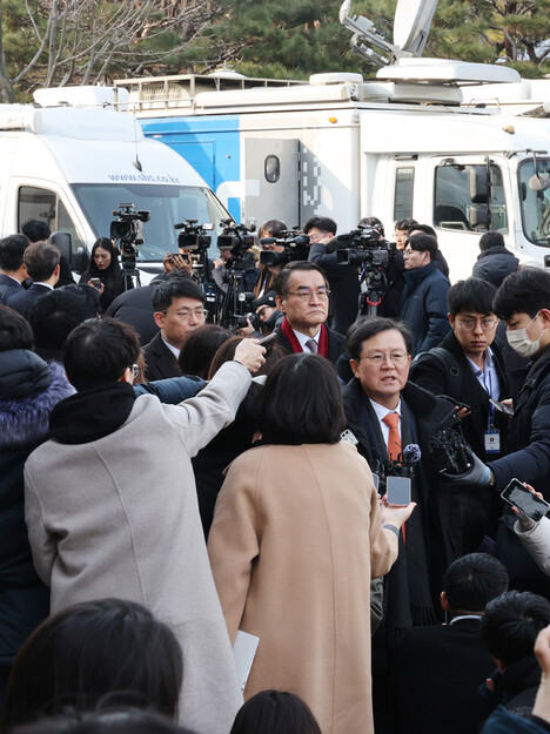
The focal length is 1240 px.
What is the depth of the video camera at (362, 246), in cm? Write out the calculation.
Edge pixels: (332, 245), (393, 246)
Physical size: about 37.7 cm
Size in the image = sqrt((393 - 332)^2 + (246 - 245)^2) = 61 px
Distance from the camera = focal length * physical size / size in the image = 1240 * 37.7 / 61 = 766.4 cm
